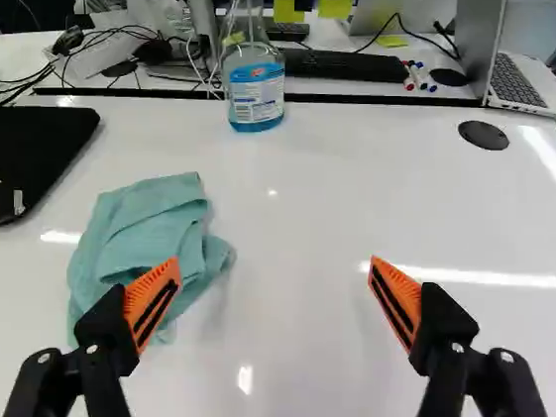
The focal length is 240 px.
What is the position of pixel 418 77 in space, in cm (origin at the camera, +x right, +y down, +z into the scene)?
(32.9, -30.6, 56.2)

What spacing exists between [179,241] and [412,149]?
1.369 ft

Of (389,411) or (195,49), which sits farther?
(195,49)

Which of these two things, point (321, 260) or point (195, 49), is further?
point (195, 49)

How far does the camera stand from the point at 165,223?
0.262 m

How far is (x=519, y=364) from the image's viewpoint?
96 mm

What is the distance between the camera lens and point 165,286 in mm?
155

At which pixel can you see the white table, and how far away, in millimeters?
[292, 182], 374 millimeters

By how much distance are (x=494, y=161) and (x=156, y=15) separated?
0.801 m

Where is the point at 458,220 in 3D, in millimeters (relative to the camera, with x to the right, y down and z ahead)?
(254, 17, 338)

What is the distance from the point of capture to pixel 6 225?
297 millimetres

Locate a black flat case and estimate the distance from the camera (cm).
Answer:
(15, 162), 32.8 cm

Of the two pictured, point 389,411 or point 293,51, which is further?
point 293,51

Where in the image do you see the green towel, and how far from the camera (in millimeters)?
(139, 224), 255 millimeters

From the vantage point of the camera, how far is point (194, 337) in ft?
0.773

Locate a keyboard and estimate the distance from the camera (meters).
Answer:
(347, 65), 0.570 meters

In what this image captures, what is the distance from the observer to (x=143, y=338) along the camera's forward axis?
128 millimetres

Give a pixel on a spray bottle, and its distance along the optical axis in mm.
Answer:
(254, 73), 377 mm

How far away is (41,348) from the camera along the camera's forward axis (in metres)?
0.218

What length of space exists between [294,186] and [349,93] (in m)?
0.311

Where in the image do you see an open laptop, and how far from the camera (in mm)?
(515,69), 595 mm

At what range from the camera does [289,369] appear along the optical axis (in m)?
0.224

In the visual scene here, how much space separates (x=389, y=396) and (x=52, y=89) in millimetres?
846
